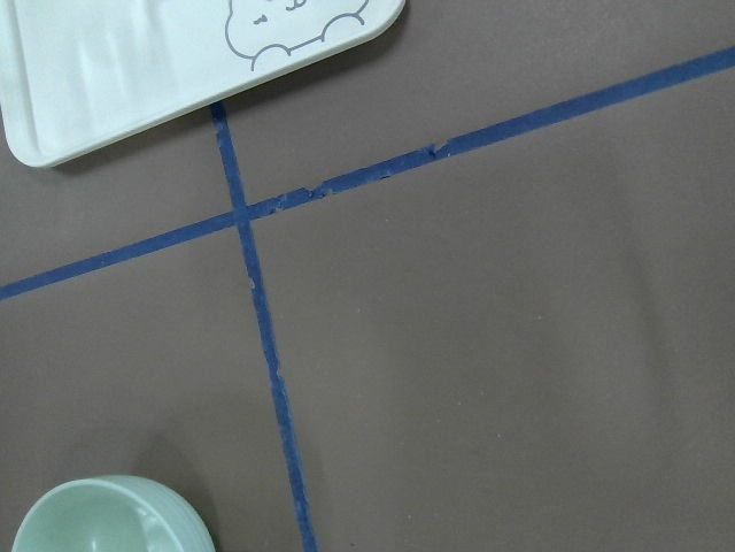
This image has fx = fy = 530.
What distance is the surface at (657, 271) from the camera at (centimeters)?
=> 27.4
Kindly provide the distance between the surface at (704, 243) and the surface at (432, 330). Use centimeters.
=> 14.7
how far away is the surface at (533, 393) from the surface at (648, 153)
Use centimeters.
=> 14.1
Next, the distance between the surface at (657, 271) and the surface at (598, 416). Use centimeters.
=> 8.2
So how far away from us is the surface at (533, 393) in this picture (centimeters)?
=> 29.1
